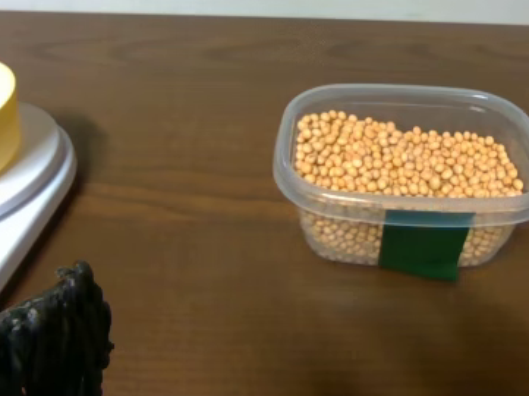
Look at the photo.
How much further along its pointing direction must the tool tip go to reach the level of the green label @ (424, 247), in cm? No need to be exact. 15 cm
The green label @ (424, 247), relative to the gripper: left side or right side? Right
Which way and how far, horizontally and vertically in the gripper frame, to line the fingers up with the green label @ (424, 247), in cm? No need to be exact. 5 cm right, then 10 cm down
